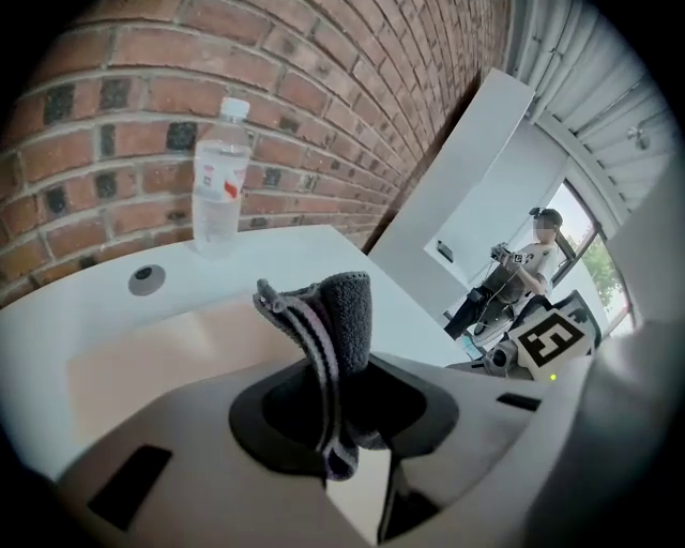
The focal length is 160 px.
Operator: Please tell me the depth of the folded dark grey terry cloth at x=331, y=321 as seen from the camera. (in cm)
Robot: 8.5 centimetres
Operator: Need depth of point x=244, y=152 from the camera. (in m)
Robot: 0.156 metres
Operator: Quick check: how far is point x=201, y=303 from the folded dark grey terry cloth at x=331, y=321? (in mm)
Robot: 203 millimetres
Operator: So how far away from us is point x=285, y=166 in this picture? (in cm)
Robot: 29.4 centimetres
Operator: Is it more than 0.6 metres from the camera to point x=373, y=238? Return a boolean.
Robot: true
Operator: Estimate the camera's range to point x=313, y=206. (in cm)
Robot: 44.9 centimetres
